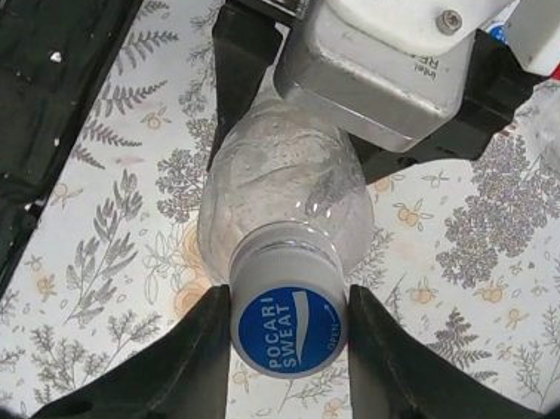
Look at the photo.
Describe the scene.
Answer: Two dark fingers at the bottom of the view reach toward the capped end of a clear bottle. Another gripper with a silver camera unit is at the other end of the bottle. They are above a light surface, with something black along the left side.
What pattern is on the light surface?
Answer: Flowers and leafy plants
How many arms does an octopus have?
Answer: Eight
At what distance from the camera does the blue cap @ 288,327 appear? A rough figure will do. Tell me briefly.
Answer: It's roughly 14 centimeters from the lens.
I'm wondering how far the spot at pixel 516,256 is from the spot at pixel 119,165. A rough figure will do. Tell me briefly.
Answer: Best guess: 30 centimeters.
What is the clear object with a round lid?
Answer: It is a transparent plastic bottle.
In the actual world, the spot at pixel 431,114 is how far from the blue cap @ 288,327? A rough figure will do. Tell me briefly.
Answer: It's about 6 centimeters.
